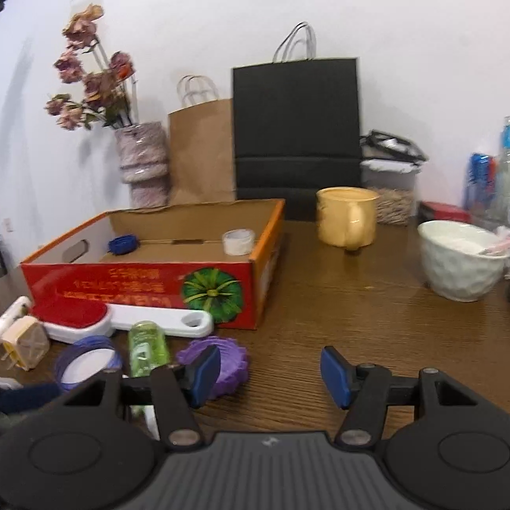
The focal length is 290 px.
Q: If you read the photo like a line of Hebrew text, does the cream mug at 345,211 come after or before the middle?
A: before
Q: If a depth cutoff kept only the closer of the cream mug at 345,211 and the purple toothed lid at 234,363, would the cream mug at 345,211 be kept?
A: no
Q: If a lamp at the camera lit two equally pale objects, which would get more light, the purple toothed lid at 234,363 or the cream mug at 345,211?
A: the purple toothed lid
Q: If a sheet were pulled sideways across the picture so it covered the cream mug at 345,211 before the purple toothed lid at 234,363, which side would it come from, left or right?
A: right
